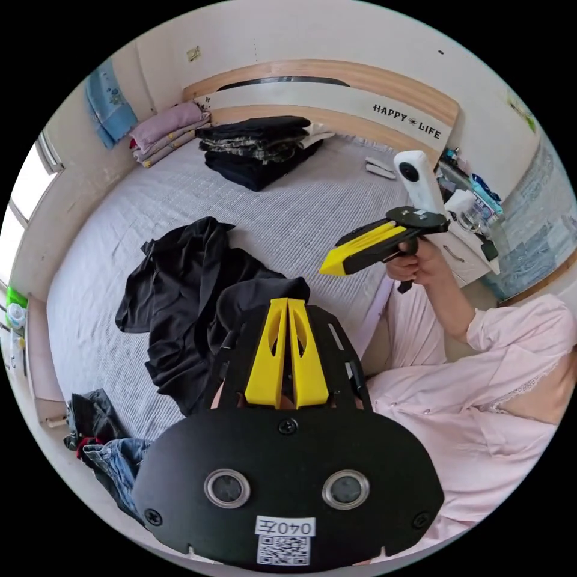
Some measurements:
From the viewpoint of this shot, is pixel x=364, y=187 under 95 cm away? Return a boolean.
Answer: true
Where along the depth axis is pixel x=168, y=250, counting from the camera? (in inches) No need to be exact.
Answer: Roughly 21 in.
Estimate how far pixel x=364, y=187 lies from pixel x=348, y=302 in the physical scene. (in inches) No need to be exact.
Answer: That's roughly 24 in.
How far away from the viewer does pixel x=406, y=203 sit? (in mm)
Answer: 654 mm or so.
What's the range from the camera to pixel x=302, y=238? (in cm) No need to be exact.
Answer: That's 58 cm.
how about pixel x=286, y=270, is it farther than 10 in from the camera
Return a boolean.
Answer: true
